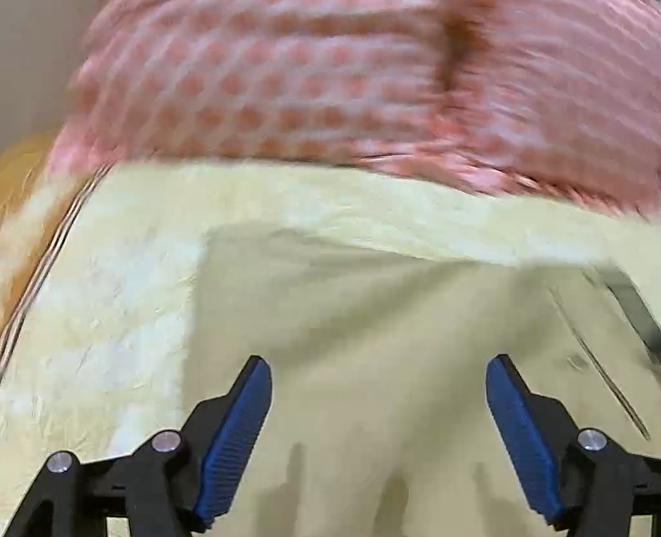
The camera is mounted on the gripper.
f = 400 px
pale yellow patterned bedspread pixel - (111, 308)
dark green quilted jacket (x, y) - No dark green quilted jacket in this image.
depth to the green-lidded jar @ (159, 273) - Can't see any green-lidded jar.
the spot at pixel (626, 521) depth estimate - 4.3 centimeters.
